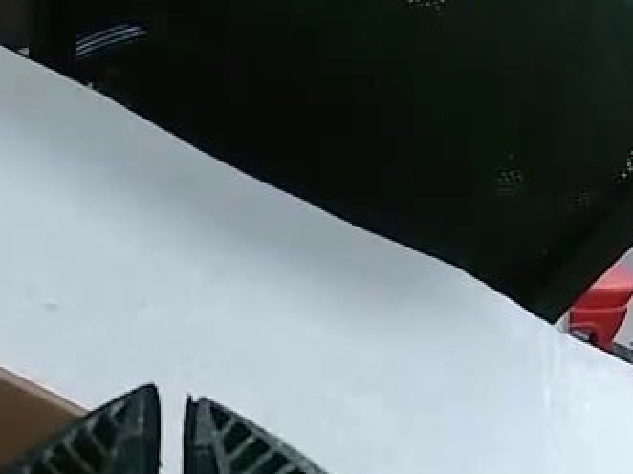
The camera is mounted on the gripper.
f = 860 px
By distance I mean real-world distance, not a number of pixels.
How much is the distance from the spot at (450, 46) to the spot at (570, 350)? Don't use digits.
Seven inches
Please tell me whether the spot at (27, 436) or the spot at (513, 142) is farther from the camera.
The spot at (513, 142)
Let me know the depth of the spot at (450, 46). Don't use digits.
Eighteen inches
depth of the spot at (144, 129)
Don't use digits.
Seventeen inches
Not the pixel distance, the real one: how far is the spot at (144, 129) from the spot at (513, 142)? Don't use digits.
Eight inches
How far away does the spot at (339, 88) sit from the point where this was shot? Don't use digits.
Twenty-one inches
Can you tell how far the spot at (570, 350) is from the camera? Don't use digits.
Seventeen inches
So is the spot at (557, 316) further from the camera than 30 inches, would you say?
No
